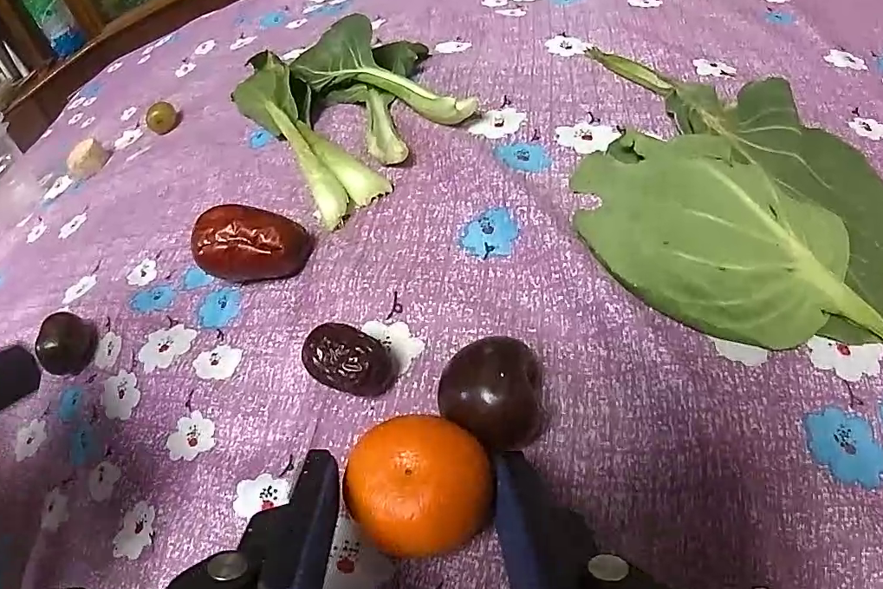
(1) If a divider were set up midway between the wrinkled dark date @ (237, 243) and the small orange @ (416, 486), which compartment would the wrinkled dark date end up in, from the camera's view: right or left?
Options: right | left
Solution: left
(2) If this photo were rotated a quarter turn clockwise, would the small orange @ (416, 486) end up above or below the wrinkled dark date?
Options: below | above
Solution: below
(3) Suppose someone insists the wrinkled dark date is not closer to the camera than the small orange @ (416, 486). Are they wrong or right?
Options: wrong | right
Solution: right
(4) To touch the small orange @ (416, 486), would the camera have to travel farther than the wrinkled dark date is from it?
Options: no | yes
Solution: no
